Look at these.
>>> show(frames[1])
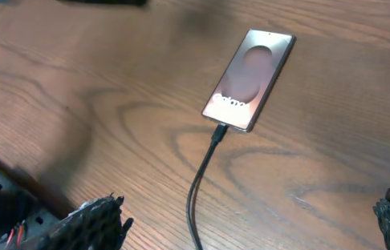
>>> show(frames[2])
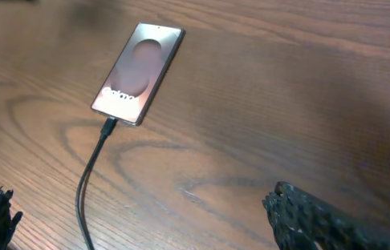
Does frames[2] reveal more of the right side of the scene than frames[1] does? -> yes
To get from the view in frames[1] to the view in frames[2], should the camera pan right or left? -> right
